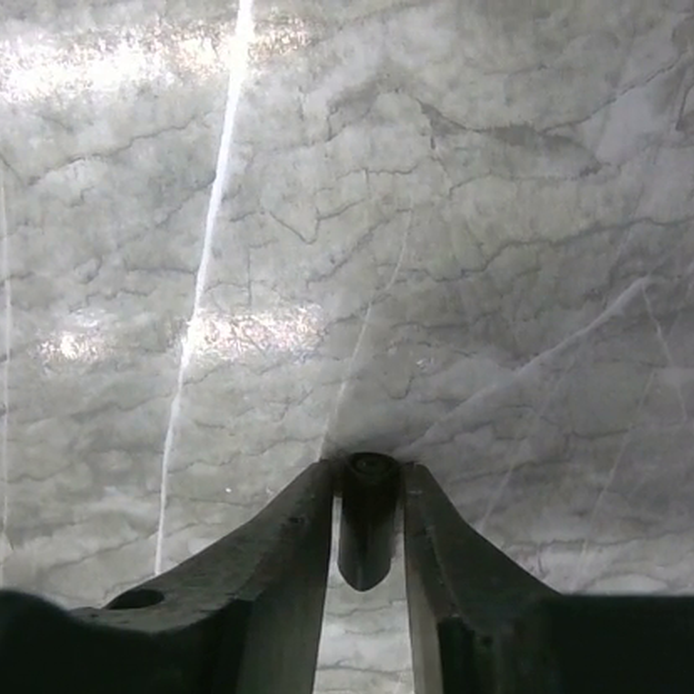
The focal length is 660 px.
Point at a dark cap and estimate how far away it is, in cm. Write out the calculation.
Pixel: (367, 522)
Opposite edges: (340, 521), (393, 522)
Size in the image = sqrt((393 - 340)^2 + (522 - 521)^2) = 53 px
Real size ≈ 1.2 cm
Distance = focal length * real size / size in the image = 660 * 1.2 / 53 = 14.9 cm
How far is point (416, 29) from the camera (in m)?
0.111
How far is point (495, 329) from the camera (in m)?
0.133
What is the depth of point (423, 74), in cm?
11.4
